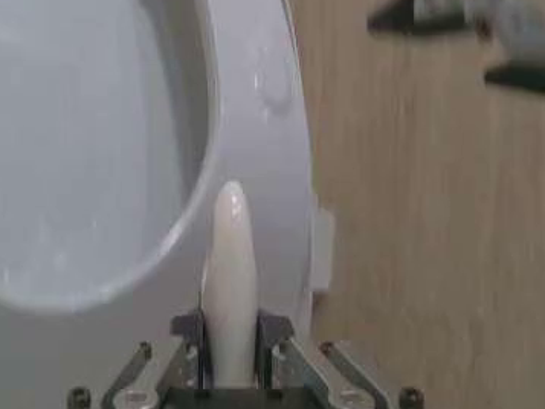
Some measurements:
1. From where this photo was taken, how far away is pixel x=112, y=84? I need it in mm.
363
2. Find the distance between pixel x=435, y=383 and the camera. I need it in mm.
639
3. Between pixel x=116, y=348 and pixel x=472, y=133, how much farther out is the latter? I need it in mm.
344
